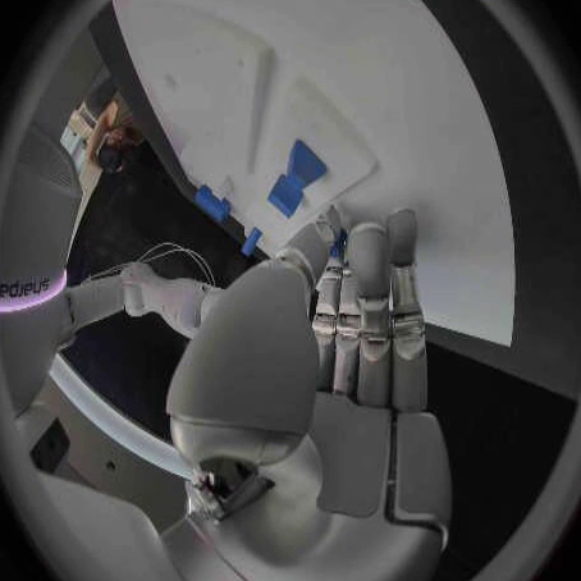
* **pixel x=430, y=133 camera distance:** 4.4 centimeters.
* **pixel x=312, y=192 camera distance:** 11.7 centimeters.
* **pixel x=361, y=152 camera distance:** 7.2 centimeters.
